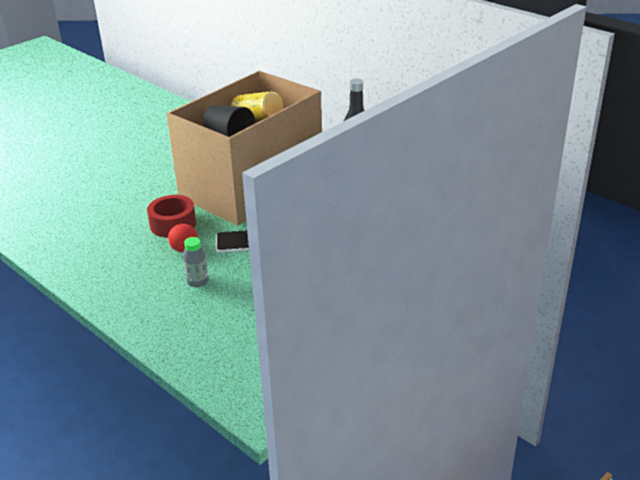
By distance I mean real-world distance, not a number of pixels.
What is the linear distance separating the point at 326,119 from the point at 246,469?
101.0 centimetres

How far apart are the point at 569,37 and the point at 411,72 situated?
668 mm

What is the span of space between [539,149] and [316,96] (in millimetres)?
598

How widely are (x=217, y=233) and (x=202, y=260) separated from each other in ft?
0.593

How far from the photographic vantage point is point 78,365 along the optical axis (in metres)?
2.663

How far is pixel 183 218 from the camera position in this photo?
5.960 feet

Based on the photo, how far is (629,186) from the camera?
10.834ft

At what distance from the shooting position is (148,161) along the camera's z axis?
6.955 ft

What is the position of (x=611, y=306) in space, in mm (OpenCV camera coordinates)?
(999, 228, 2837)

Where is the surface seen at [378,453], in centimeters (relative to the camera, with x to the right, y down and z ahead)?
(10.7, 39.0, 151.3)

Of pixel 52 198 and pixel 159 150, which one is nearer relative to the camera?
pixel 52 198

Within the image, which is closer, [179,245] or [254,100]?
[179,245]

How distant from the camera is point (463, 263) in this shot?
1469 millimetres

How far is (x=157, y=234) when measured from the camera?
183.5cm

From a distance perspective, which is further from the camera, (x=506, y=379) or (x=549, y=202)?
(x=506, y=379)

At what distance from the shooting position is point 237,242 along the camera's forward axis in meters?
1.795

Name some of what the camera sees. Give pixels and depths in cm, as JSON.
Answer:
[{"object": "bottle", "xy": [195, 263], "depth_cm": 164.8}]

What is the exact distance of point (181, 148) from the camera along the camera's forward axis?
6.137ft
